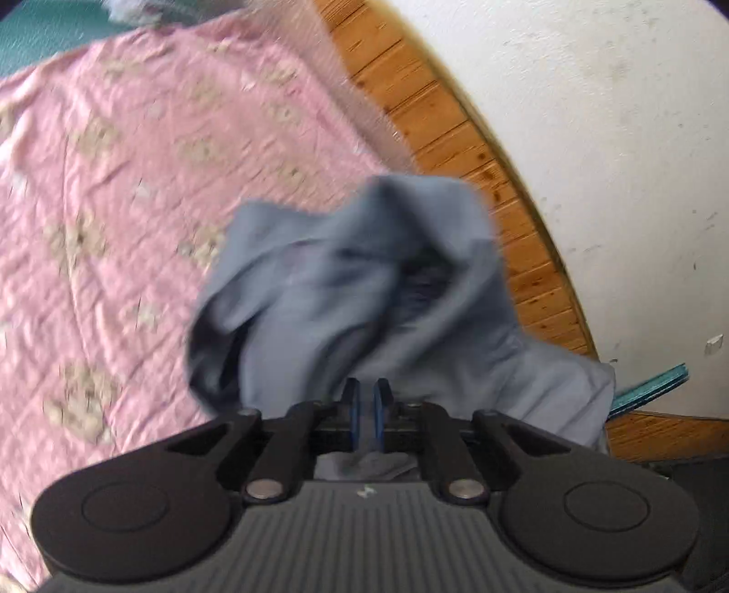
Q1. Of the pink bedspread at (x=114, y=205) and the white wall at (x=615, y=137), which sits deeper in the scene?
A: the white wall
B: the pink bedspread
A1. A

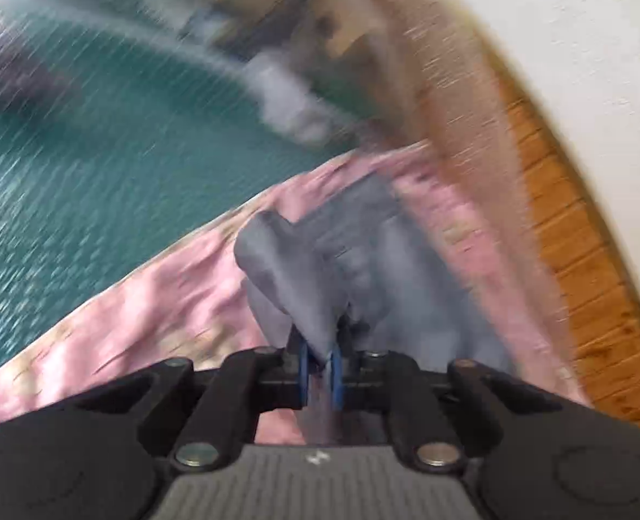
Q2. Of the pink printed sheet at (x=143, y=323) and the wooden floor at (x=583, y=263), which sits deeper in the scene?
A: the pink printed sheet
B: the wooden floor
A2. B

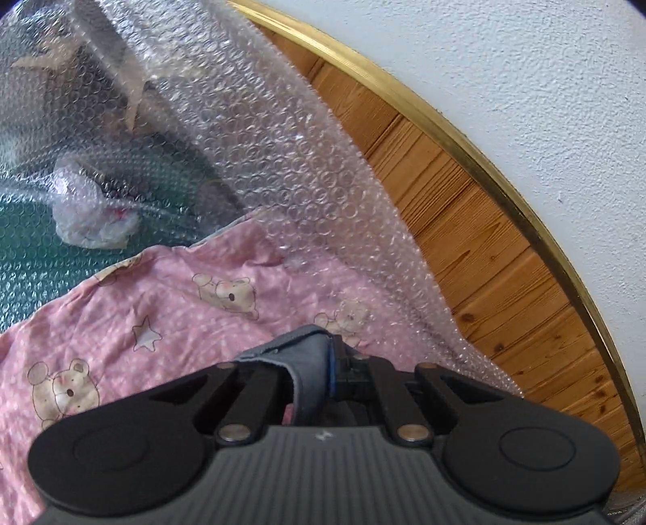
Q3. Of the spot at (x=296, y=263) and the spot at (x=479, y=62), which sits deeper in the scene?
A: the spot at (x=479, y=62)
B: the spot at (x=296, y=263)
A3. B

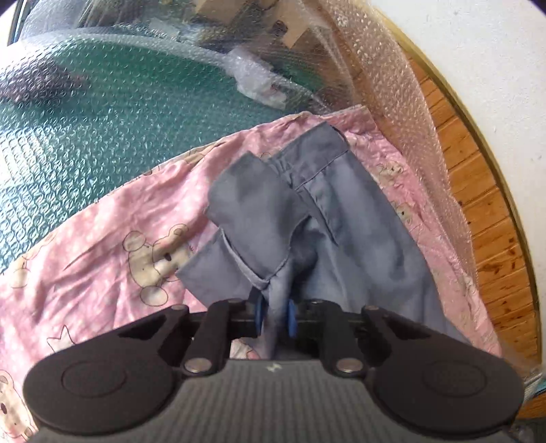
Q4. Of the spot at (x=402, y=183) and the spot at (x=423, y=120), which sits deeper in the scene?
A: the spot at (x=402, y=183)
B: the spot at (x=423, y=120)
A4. A

